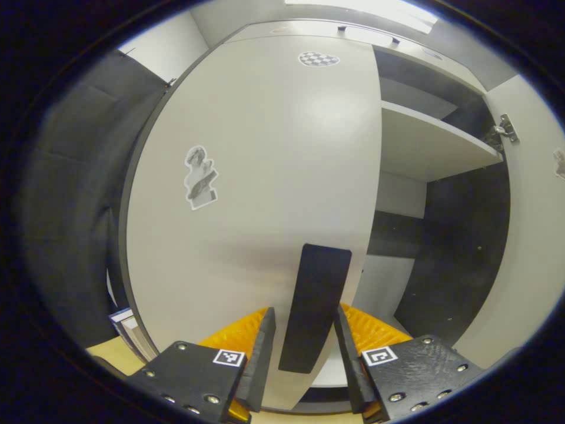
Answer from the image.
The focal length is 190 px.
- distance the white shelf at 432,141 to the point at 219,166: 29.3 centimetres
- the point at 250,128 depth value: 15.6 centimetres
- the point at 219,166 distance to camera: 15.8 centimetres
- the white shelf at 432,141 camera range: 19.8 centimetres
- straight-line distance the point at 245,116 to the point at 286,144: 5.7 centimetres
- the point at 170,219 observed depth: 16.3 centimetres
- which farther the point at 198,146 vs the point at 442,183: the point at 442,183
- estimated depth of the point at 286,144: 15.0 centimetres
